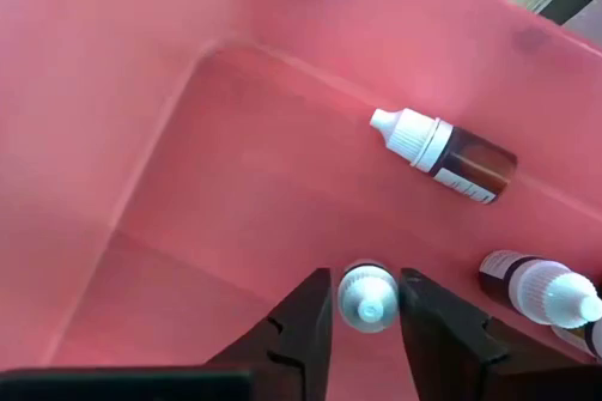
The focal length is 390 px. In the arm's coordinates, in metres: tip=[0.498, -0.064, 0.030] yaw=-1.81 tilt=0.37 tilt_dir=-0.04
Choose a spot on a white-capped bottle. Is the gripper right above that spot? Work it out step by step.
White-capped bottle: pixel (366, 286)
Spot straight below the gripper: (370, 283)
Offset right in the picture: about -0.001 m
Offset up in the picture: about 0.001 m
Picture right, in the arm's axes = (cos(yaw), sin(yaw)) = (cos(-1.81), sin(-1.81)) = (-0.237, -0.972)
Picture up, in the arm's axes = (-sin(yaw), cos(yaw)) = (0.972, -0.237)
Move = offset right * picture right + offset up * picture up = -0.001 * (-0.237, -0.972) + 0.001 * (0.972, -0.237) = (0.001, 0.001) m
Goal = tip + move = (0.498, -0.064) + (0.001, 0.001) = (0.499, -0.063) m
Distance to move = sqrt(0.001^2 + 0.001^2) = 0.001 m
Lined up (within 0.02 m)? 0.001 < 0.02, so yes
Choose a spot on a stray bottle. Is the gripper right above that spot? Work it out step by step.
Stray bottle: pixel (449, 153)
Spot straight below the gripper: (370, 283)
Offset right in the picture: about 0.025 m
Offset up in the picture: about 0.039 m
Picture right, in the arm's axes = (cos(yaw), sin(yaw)) = (cos(-1.81), sin(-1.81)) = (-0.237, -0.972)
Picture up, in the arm's axes = (-sin(yaw), cos(yaw)) = (0.972, -0.237)
Move = offset right * picture right + offset up * picture up = 0.025 * (-0.237, -0.972) + 0.039 * (0.972, -0.237) = (0.032, -0.034) m
Goal = tip + move = (0.498, -0.064) + (0.032, -0.034) = (0.530, -0.098) m
Distance to move = sqrt(0.032^2 + (-0.034)^2) = 0.047 m
Lined up (within 0.02 m)? 0.047 >= 0.02, so no
